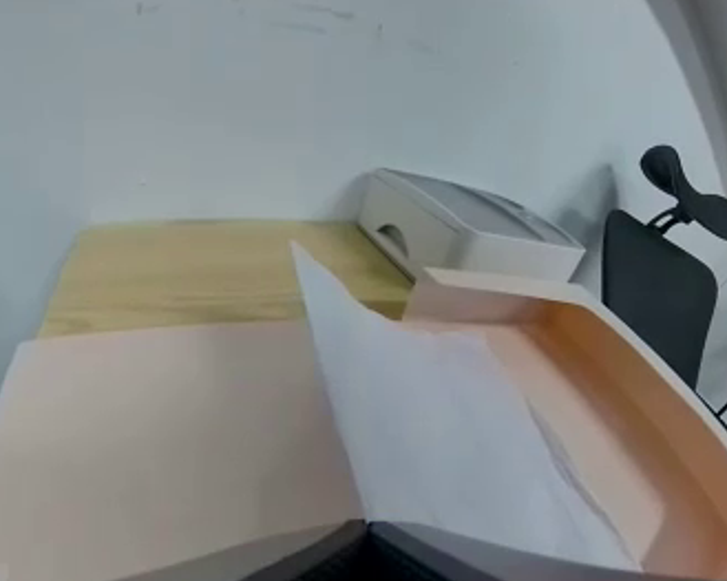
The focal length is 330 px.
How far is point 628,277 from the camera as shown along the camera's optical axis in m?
0.615

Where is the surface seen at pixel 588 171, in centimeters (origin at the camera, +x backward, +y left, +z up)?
(-66.5, -49.3, 28.6)

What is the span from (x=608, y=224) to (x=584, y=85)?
0.891 feet

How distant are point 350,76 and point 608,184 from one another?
2.351 feet

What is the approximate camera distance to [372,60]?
14.61 inches

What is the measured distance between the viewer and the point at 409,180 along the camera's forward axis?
1.430 feet

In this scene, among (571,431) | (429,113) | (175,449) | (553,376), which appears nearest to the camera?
(175,449)

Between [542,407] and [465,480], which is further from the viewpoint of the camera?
[542,407]

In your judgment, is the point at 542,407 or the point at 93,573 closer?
the point at 93,573

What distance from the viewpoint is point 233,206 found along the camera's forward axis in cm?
39.2

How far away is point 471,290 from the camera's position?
266 mm

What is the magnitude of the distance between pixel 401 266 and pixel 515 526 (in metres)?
0.291

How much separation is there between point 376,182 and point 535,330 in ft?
0.868

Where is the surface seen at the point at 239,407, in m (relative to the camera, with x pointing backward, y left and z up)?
(-0.175, 0.071, -0.065)

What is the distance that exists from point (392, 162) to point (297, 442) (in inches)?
15.67

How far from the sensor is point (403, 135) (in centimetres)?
44.4

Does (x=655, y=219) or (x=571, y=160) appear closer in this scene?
(x=571, y=160)

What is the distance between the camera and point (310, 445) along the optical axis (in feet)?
0.548

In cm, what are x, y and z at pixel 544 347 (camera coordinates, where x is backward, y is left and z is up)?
(-32.6, -19.4, -5.5)

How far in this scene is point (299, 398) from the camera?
0.632 ft

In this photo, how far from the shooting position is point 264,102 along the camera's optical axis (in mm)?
348

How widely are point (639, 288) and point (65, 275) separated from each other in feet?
3.135

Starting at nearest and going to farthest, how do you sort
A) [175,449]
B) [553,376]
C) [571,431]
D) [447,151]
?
[175,449] < [571,431] < [553,376] < [447,151]
